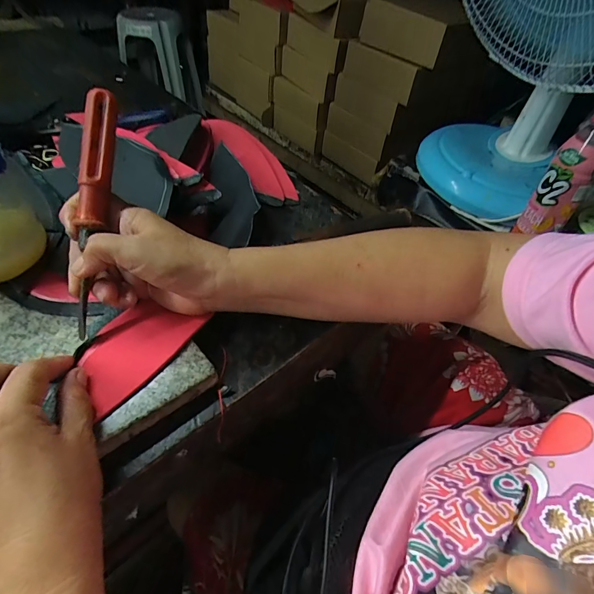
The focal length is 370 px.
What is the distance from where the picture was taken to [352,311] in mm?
302

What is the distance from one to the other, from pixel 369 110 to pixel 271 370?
0.790 metres

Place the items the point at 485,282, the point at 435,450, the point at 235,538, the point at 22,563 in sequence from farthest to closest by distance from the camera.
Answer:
the point at 235,538 → the point at 435,450 → the point at 485,282 → the point at 22,563

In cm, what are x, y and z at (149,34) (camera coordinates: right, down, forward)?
(-67.2, -119.1, 167.5)

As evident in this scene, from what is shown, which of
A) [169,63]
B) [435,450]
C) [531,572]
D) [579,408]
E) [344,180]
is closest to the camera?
[531,572]

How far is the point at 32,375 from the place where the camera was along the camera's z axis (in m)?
0.210

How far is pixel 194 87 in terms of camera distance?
6.442 feet

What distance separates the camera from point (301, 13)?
97.3cm

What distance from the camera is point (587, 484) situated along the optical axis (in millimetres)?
194

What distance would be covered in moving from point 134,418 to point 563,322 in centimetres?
28.4

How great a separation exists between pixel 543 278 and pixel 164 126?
1.517 feet

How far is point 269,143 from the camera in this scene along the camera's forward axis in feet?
4.129

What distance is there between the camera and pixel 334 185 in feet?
3.607

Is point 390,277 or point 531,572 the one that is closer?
point 531,572

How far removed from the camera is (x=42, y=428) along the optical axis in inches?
7.64

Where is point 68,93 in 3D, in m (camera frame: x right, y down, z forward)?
(-0.370, -0.329, 0.596)

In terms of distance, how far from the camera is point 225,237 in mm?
380

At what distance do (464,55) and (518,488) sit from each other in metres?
0.749

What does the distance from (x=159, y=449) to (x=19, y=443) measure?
3.44 inches

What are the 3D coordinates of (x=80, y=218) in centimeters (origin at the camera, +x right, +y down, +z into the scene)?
(-14.9, -5.4, 25.4)

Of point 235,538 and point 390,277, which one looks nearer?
point 390,277

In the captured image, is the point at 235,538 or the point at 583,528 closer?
the point at 583,528

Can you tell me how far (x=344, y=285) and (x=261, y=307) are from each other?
2.70 inches
